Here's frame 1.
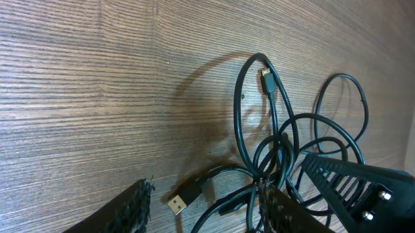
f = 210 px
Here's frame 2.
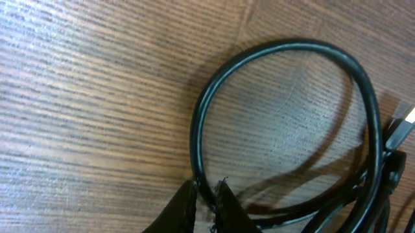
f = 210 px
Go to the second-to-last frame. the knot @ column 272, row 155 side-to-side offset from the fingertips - Right by 0.07m.
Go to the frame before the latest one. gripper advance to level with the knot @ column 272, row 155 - 0.11m.
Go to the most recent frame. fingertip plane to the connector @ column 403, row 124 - 0.04m.
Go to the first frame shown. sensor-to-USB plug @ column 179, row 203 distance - 0.18m.
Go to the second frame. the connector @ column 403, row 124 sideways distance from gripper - Right by 0.11m.
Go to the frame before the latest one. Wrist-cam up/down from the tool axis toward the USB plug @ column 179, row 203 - Down.
